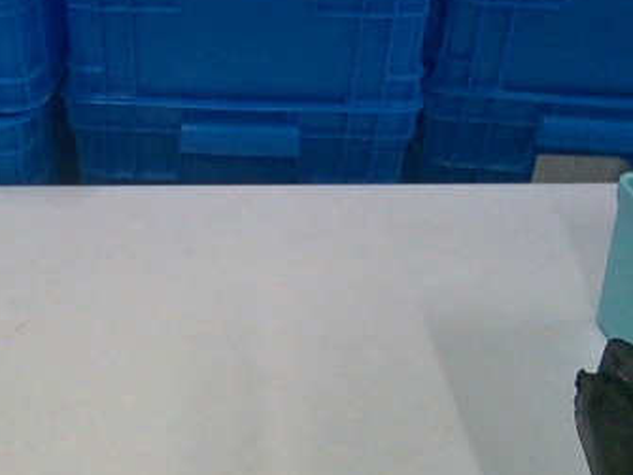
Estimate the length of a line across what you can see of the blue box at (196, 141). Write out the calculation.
Actual span ≈ 29.1 cm
Endpoints: (76, 137), (405, 149)
Span in the image = √((405 − 76)² + (149 − 137)²) = 329 px
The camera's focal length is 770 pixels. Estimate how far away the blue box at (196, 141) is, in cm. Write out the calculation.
Depth = focal length × actual span / span in the image = 770 × 29.1 / 329 = 68.1 cm
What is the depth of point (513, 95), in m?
0.68
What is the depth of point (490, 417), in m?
0.42
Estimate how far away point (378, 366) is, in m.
0.45
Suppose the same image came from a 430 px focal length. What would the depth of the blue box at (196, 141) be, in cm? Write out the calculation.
Depth = focal length × actual span / span in the image = 430 × 29.1 / 329 = 38.0 cm
